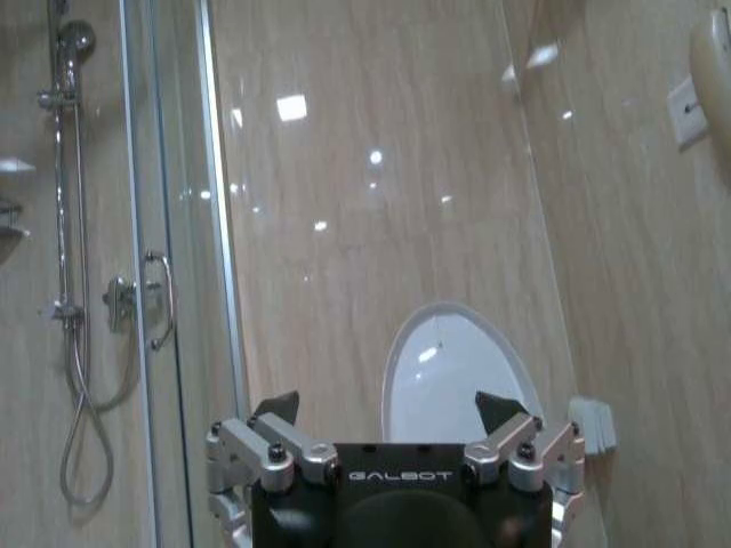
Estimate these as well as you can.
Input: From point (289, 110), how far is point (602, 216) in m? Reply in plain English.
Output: ~1.02 metres
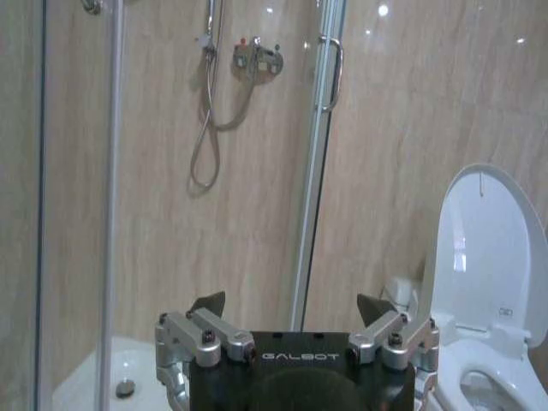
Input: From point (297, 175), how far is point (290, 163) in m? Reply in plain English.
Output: ~0.05 metres
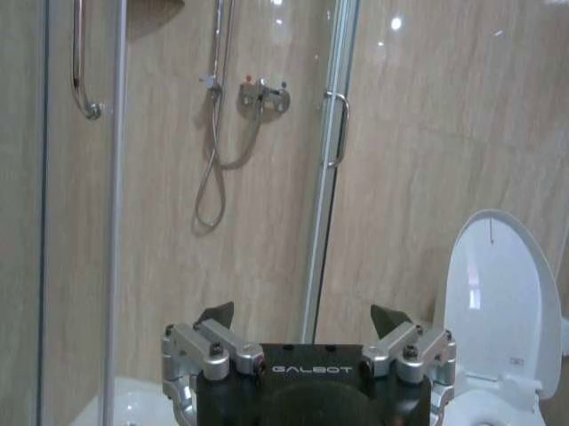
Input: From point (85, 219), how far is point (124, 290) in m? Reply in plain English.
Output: ~0.30 metres
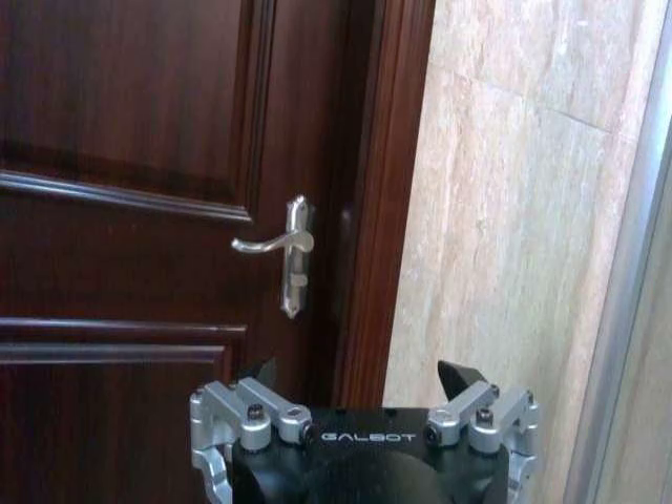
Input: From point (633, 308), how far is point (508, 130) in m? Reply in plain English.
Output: ~0.41 metres
